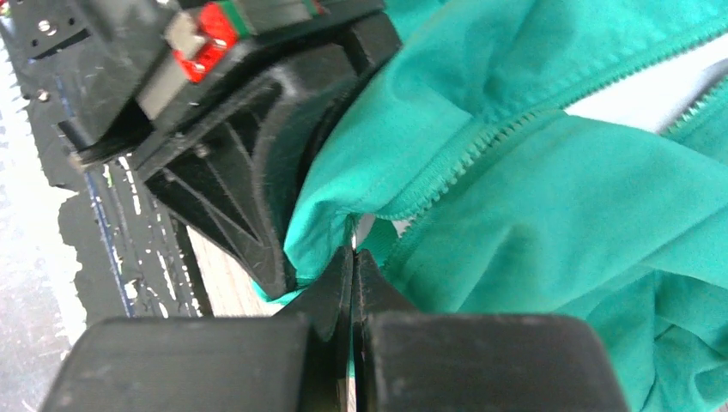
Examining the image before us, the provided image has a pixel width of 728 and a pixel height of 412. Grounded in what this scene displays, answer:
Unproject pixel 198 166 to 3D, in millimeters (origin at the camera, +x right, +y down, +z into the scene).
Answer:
(-59, -16, 135)

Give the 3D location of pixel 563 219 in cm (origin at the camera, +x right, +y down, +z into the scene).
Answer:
(8.1, 0.3, 14.7)

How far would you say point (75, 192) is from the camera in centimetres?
29.9

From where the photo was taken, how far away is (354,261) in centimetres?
12.6

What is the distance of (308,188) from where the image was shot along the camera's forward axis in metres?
0.121

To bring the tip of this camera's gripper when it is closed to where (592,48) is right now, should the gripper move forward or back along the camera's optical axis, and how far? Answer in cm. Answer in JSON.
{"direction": "forward", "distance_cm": 2.8}

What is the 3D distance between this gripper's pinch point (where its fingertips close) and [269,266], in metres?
0.037

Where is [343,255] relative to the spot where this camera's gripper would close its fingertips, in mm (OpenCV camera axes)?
(-3, -2, -18)

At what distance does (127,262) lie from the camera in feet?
0.954

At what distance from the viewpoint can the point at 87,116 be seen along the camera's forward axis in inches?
4.40

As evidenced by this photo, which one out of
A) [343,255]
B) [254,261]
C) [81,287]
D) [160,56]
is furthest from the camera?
[81,287]

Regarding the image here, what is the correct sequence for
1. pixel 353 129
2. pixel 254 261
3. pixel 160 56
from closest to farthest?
pixel 160 56, pixel 353 129, pixel 254 261

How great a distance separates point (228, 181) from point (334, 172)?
0.154 ft

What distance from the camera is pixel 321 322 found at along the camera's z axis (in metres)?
0.076

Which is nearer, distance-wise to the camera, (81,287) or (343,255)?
(343,255)

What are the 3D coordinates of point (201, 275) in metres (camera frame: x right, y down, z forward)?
(-0.119, 0.049, 0.279)

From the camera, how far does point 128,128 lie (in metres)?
0.122

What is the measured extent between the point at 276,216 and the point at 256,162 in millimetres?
30

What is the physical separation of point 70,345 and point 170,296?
106 mm

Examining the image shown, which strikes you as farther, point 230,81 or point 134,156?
point 134,156

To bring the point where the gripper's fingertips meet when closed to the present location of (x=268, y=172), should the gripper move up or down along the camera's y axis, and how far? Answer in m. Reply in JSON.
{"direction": "up", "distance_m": 0.029}

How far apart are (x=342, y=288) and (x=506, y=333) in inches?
2.70

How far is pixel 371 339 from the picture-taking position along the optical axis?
3.7 centimetres

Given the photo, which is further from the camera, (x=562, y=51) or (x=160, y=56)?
(x=562, y=51)

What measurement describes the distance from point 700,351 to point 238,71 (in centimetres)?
24.7

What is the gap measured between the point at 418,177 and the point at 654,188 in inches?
4.05

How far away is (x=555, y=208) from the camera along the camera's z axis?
5.81 inches
